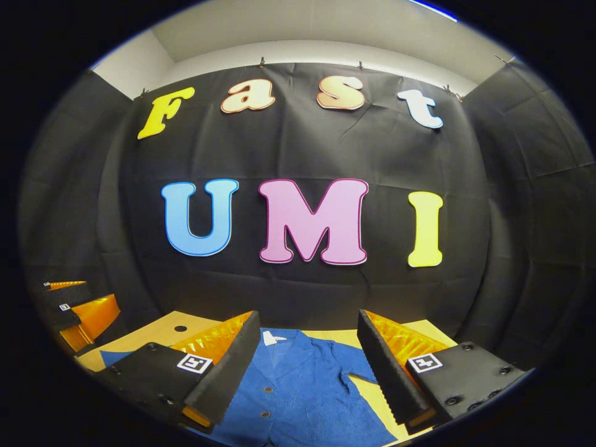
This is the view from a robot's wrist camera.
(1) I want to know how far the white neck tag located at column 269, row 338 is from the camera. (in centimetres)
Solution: Approximately 59.3 cm.
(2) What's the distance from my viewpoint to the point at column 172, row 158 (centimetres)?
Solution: Somewhere near 64.6 cm.
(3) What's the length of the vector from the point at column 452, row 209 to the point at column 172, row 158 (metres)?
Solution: Just about 1.147 m.
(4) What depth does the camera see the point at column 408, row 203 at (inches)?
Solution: About 24.7 in from the camera.
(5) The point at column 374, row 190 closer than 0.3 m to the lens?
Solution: Nope.
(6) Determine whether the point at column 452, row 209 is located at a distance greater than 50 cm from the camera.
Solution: Yep.
